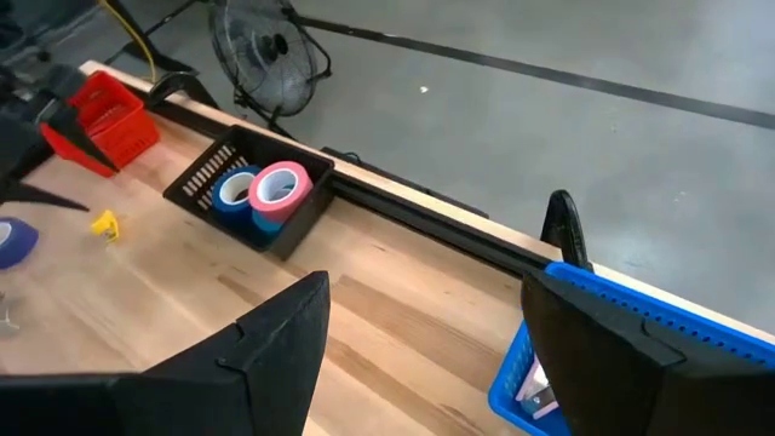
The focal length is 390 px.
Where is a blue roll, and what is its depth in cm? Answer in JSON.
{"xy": [17, 231], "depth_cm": 46.4}
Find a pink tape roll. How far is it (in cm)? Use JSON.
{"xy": [281, 187], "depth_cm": 39.7}
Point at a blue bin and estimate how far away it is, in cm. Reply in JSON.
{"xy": [698, 327], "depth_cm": 24.8}
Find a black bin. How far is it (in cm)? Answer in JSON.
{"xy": [244, 147], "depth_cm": 45.9}
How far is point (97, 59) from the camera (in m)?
2.579
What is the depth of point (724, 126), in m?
1.404
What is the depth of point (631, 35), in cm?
177.0
